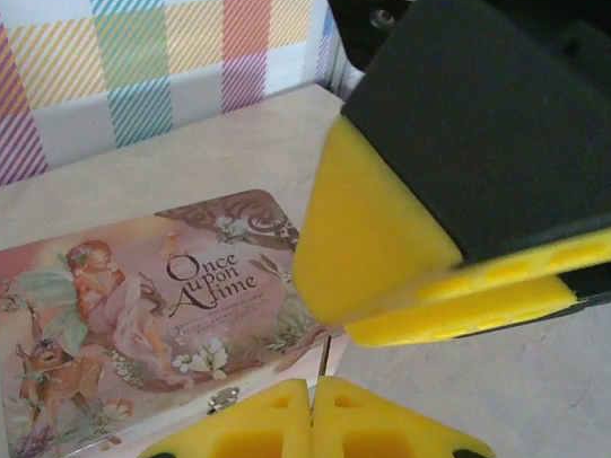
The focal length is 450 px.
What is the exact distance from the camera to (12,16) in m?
0.432

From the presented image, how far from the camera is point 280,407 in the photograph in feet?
0.253

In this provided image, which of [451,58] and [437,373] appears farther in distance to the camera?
[437,373]

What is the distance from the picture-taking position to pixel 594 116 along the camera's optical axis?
0.211 ft

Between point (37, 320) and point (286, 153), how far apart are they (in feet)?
1.348

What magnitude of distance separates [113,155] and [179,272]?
29.8 cm

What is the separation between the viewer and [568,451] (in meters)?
0.388

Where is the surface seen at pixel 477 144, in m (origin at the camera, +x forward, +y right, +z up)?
(0.070, 0.027, 0.013)

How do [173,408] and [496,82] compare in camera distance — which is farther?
[173,408]

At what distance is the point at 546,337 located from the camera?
477mm

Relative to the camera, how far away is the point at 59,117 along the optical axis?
20.39 inches

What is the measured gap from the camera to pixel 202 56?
0.615m

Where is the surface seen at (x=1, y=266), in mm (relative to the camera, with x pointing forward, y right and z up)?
(333, -229, -29)

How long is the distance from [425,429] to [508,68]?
59 millimetres

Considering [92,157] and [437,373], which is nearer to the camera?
[437,373]

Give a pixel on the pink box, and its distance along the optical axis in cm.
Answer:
(123, 304), 32.7 cm

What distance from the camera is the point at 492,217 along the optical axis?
6.5 centimetres

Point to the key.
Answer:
(323, 363)

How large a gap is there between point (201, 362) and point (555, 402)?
34.4 centimetres
